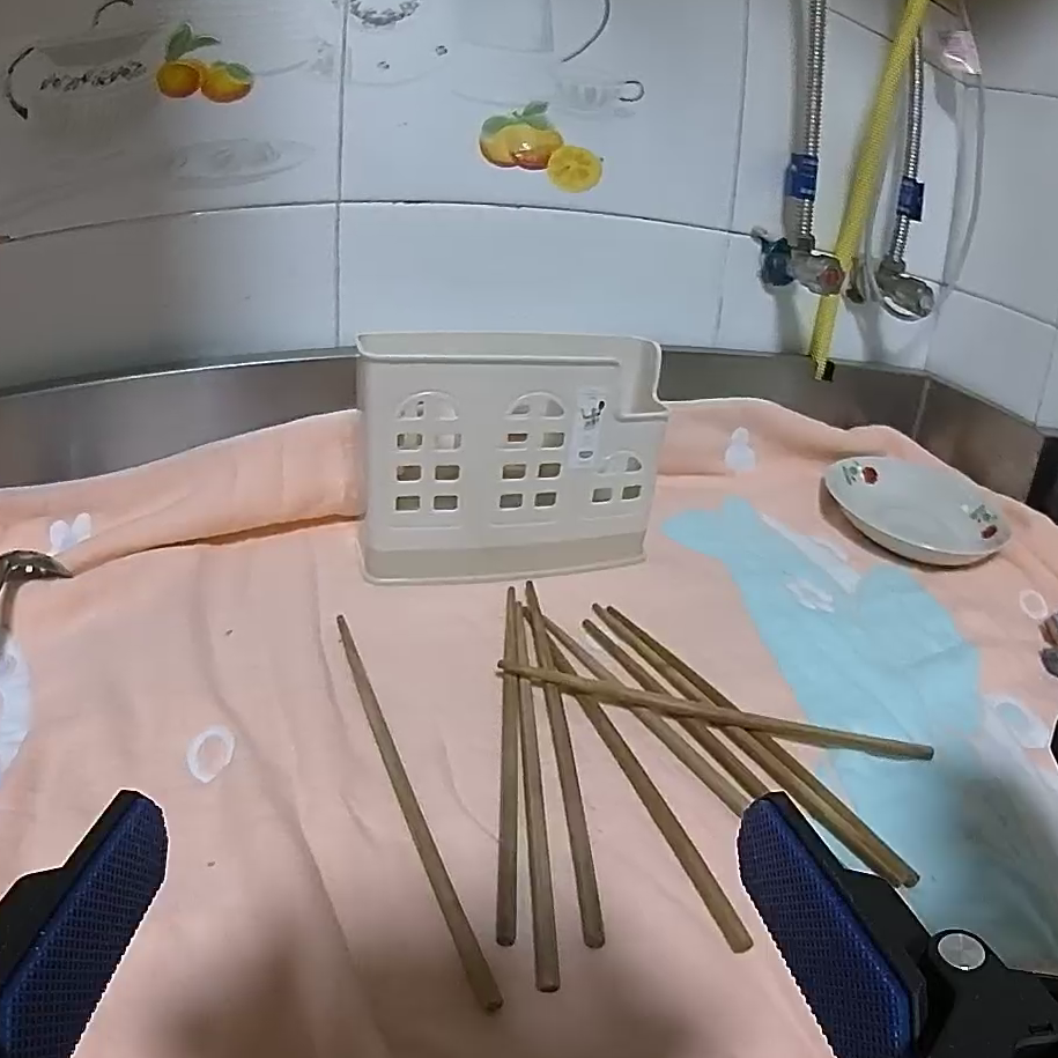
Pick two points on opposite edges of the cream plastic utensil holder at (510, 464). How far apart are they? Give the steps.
True size ≈ 16.3 cm
Opposite edges: (512, 334), (515, 580)
Size in pixels = sqrt((515 - 512)^2 + (580 - 334)^2) = 246 px
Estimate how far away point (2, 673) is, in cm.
35.0
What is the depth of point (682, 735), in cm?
34.6
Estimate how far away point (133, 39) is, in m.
0.322
